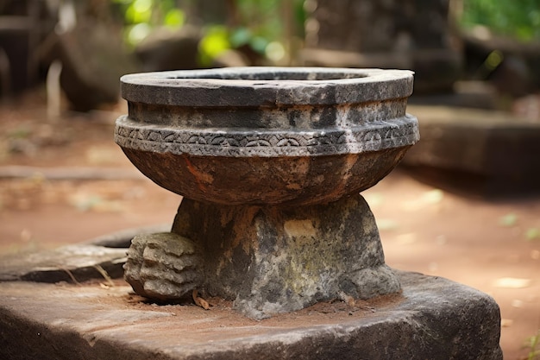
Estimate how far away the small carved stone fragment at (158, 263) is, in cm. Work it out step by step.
Edge pixels: (123, 267), (202, 267)
Physical size ≈ 26.6 cm
Size in pixels = 202 - 123 = 79 px
Focal length ≈ 850 px
Depth = focal length · physical size / size in pixels = 850 · 26.6 / 79 = 286.2 cm
